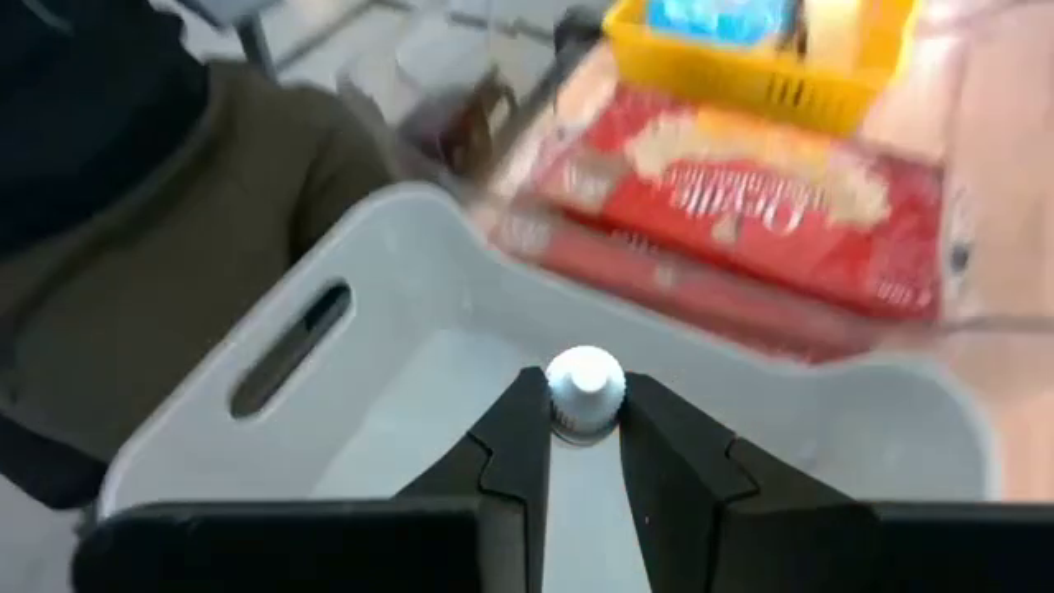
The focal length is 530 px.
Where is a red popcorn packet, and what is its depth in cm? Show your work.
Location: (781, 203)
Endpoints: (575, 142), (940, 253)
Span in pixels = √((940 − 575)² + (253 − 142)²) = 382 px
Physical span ≈ 15.7 cm
Distance from the camera = focal length × physical span ÷ span in pixels = 530 × 15.7 ÷ 382 = 21.8 cm
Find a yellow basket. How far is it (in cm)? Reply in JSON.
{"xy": [807, 96], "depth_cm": 26.7}
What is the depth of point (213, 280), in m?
0.503
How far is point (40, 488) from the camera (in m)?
0.495
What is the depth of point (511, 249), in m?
0.229
